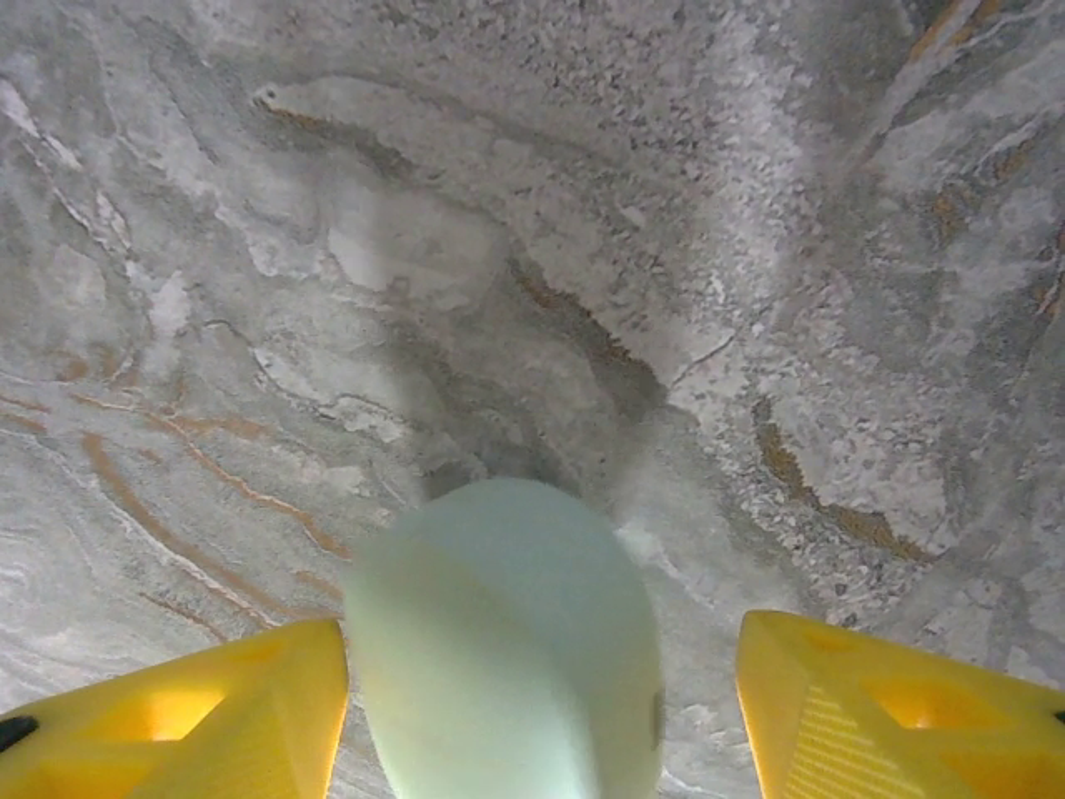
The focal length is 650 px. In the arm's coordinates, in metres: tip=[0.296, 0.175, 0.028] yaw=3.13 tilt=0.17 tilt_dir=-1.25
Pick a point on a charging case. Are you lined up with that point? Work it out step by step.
Charging case: pixel (508, 641)
Spot straight below the gripper: (542, 646)
Offset right in the image ≈ -0.004 m
Offset up in the image ≈ 0.008 m
Image right, in the arm's axes = (cos(yaw), sin(yaw)) = (cos(3.13), sin(3.13)) = (-1.000, 0.012)
Image up, in the arm's axes = (-sin(yaw), cos(yaw)) = (-0.012, -1.000)
Move = offset right * image right + offset up * image up = -0.004 * (-1.000, 0.012) + 0.008 * (-0.012, -1.000) = (0.004, -0.008) m
Target = tip + move = (0.296, 0.175) + (0.004, -0.008) = (0.300, 0.167) m
Distance to move = sqrt(0.004^2 + (-0.008)^2) = 0.009 m
Lined up (within 0.02 m)? 0.009 < 0.02, so yes
